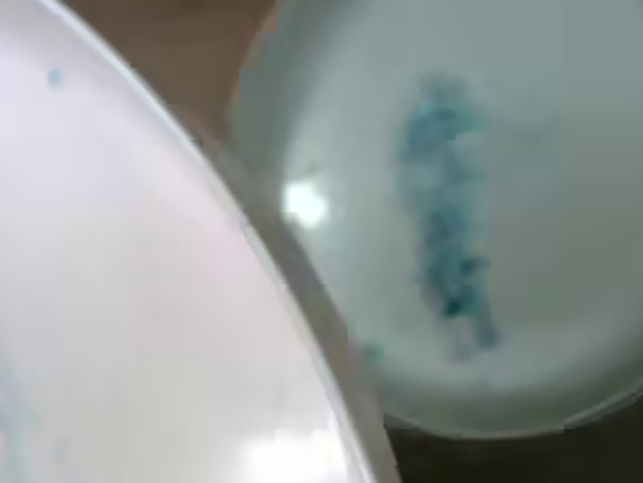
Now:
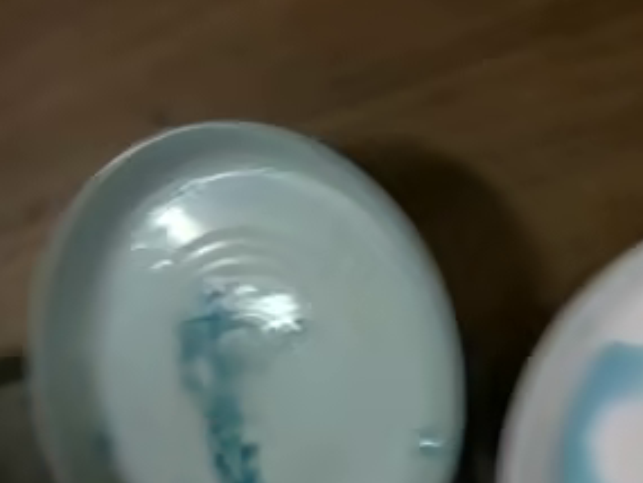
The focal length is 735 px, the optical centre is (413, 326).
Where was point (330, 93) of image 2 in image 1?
out of view
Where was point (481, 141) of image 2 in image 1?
out of view
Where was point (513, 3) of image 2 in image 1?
out of view
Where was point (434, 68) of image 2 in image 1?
out of view
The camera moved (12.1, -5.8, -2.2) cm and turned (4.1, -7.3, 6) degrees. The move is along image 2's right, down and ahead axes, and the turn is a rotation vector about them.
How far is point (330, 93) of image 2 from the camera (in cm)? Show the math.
In image 1: out of view, so can't triangulate
Depth ≈ 29.9 cm
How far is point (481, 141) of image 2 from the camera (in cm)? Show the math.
In image 1: out of view, so can't triangulate
Depth ≈ 27.3 cm
